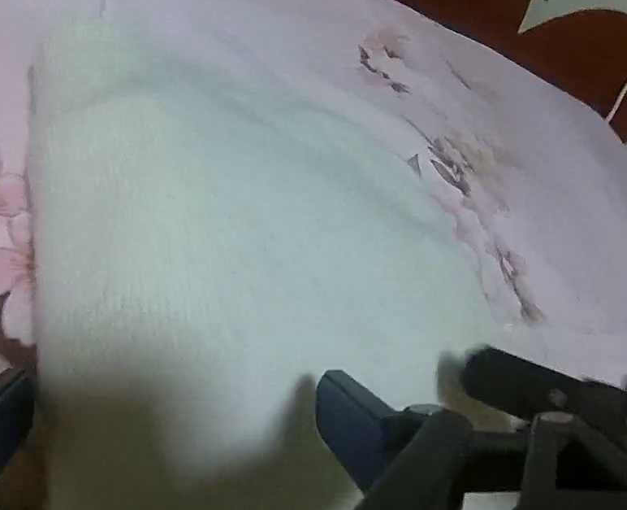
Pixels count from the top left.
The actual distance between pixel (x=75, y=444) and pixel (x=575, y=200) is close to 55.5 cm.
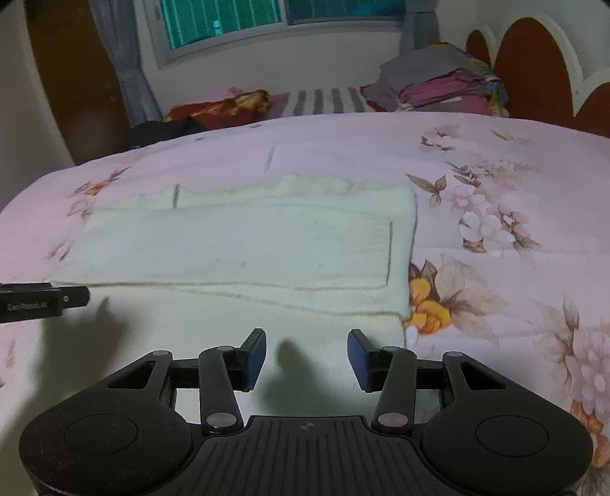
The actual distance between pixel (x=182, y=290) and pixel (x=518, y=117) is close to 147.4 cm.
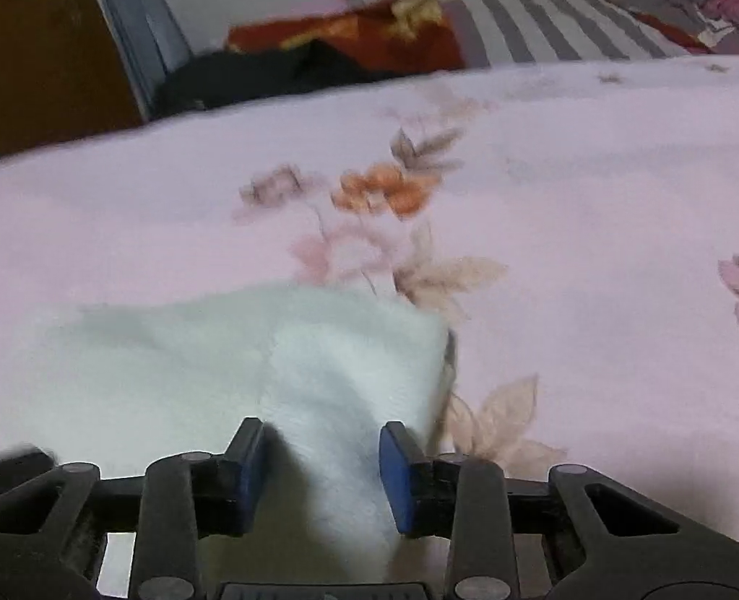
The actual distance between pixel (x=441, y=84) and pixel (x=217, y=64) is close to 73.2 cm.
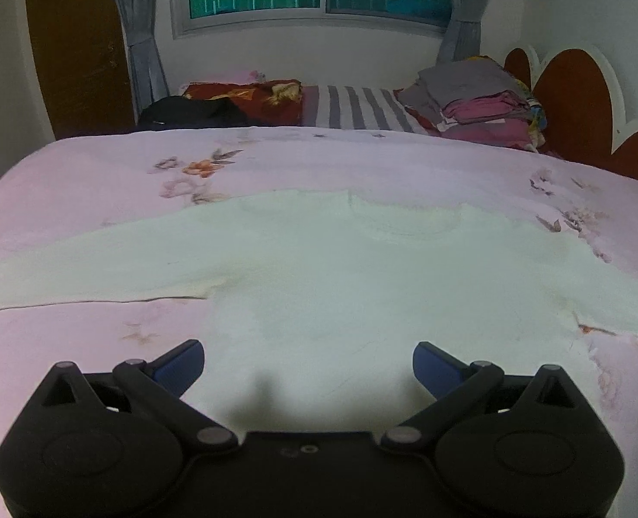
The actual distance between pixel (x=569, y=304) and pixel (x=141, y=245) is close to 48.4 cm.
